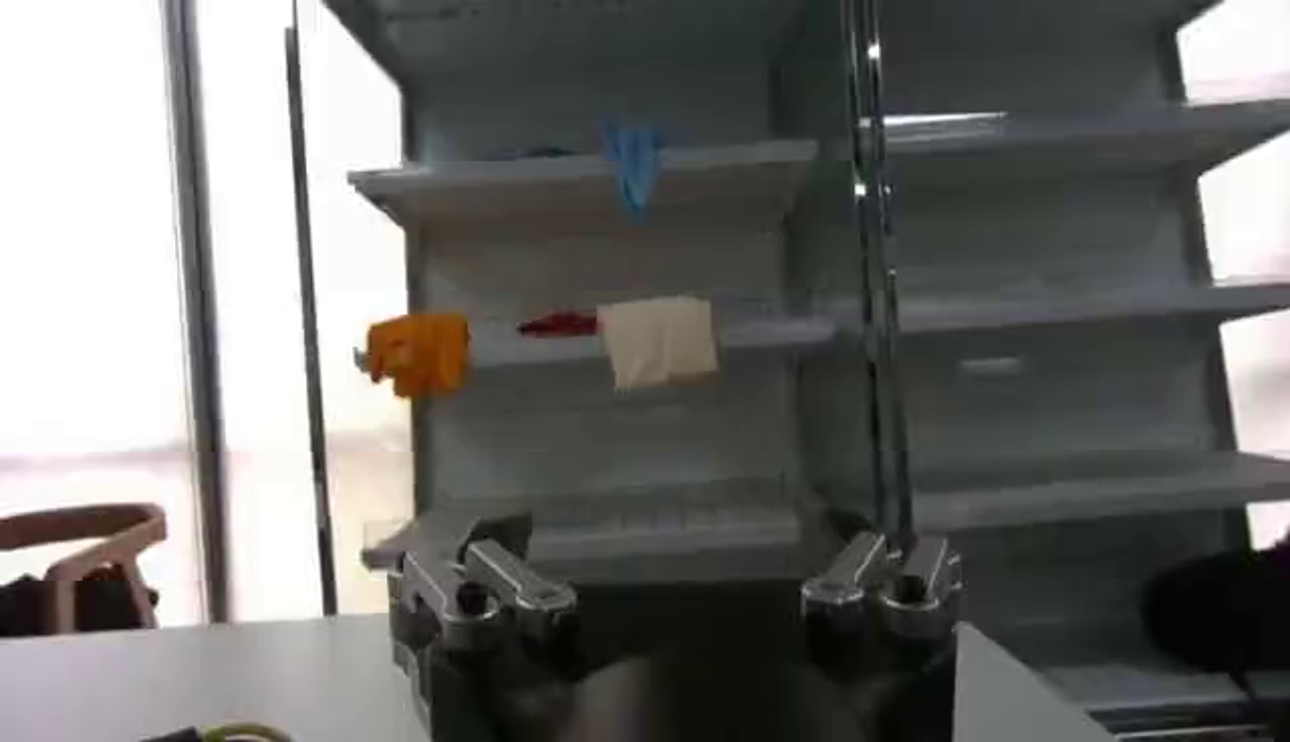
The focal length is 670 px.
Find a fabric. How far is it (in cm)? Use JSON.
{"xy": [656, 331], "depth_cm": 121.0}
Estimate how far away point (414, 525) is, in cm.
138.4
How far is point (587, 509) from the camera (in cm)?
141.9
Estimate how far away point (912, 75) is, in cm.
160.0
